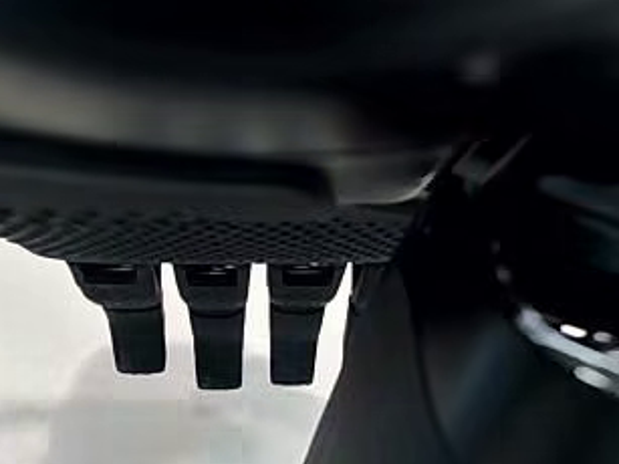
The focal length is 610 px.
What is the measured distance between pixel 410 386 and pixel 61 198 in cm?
4.4

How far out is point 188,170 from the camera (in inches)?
2.49

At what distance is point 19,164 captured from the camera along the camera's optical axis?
0.062 metres

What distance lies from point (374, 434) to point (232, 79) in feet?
0.125

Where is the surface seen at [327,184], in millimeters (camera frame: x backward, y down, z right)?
(-66, -5, 2)

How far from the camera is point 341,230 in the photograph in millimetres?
78

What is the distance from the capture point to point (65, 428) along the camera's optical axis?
0.803ft

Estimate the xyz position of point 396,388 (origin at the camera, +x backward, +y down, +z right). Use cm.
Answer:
(-6.1, 1.6, 0.9)

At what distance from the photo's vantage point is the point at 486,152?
6.3 centimetres

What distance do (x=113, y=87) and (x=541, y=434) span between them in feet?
0.158

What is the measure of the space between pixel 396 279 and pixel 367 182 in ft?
0.035

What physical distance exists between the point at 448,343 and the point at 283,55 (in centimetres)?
2.9

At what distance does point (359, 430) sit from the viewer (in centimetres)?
6.6

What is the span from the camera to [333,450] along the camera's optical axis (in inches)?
2.78

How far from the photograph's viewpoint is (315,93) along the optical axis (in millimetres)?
56

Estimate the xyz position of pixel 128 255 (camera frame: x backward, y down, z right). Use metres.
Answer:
(-0.088, 0.003, -0.027)

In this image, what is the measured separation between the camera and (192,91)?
56 millimetres

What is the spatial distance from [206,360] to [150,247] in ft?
0.304
